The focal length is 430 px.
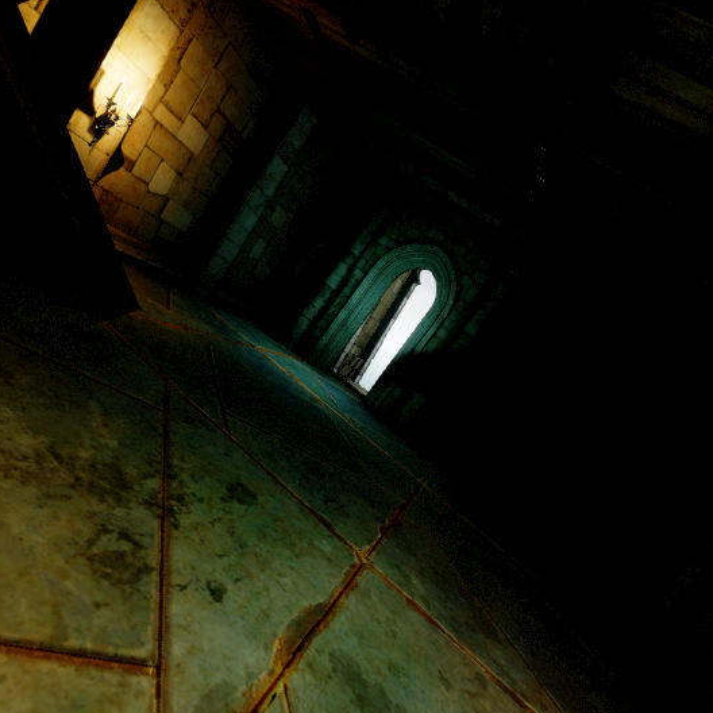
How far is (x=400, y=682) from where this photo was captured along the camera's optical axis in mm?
2655

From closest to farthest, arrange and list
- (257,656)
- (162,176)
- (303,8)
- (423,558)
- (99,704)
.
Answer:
1. (99,704)
2. (257,656)
3. (423,558)
4. (303,8)
5. (162,176)

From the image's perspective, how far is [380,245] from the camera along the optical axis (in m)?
11.4

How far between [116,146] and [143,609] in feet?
22.3

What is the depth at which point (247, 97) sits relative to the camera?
881 centimetres

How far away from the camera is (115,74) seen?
614 cm

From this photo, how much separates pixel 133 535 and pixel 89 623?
0.60 m

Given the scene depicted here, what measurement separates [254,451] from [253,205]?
698 cm

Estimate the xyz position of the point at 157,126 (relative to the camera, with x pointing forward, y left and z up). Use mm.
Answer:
(7572, 3334, 3861)

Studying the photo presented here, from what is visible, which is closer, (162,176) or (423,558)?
(423,558)

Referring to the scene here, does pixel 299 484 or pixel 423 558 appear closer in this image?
pixel 299 484

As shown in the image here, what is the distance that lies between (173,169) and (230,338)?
10.7 feet

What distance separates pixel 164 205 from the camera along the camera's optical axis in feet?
27.9

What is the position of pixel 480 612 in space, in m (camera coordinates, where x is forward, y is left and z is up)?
(4.36, -1.29, -2.67)

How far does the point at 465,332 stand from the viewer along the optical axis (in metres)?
10.5

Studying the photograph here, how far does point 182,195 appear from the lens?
872 centimetres

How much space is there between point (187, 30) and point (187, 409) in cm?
647

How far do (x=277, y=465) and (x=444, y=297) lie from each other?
7646 millimetres

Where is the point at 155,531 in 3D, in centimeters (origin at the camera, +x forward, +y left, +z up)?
(252, 116, -102)

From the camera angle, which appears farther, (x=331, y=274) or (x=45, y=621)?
(x=331, y=274)

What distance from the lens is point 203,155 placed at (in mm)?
8641

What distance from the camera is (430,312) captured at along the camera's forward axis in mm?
11107

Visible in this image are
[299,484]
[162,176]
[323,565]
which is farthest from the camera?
[162,176]
